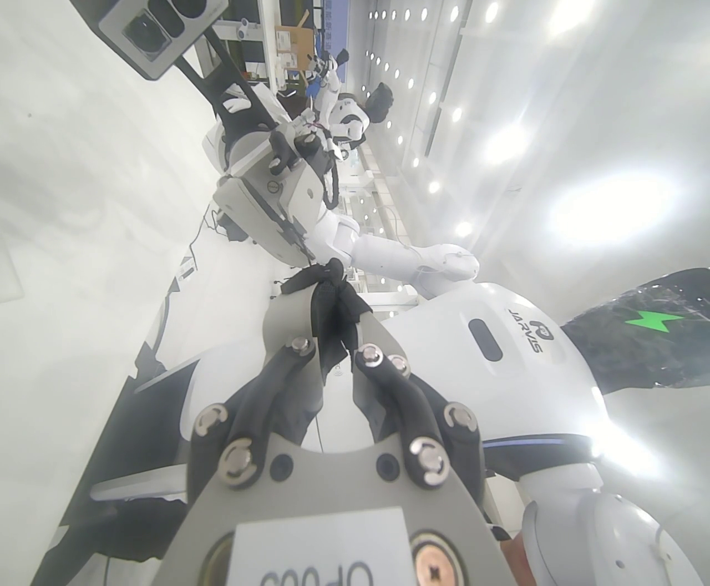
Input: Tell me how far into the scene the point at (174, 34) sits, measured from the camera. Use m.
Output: Approximately 0.132 m.
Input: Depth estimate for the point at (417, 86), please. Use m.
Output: It's 5.402 m away.
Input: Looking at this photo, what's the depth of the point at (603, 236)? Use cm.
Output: 338.3 cm or so.
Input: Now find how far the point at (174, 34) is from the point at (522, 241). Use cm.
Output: roughly 538.0 cm
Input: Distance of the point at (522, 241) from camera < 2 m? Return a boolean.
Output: false
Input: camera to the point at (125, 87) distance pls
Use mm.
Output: Depth: 311 mm.
